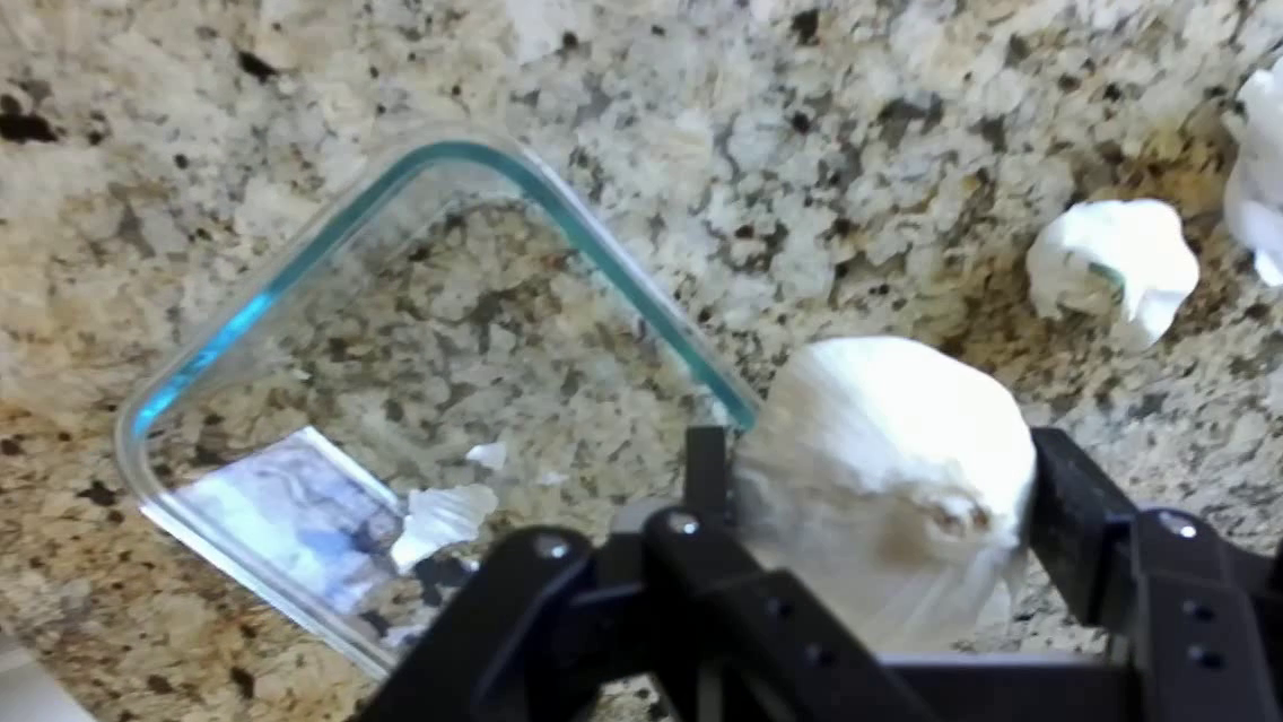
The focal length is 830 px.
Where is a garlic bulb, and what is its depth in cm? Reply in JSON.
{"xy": [886, 453], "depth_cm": 13.4}
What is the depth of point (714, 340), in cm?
30.0
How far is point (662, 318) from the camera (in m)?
0.23
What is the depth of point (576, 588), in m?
0.11
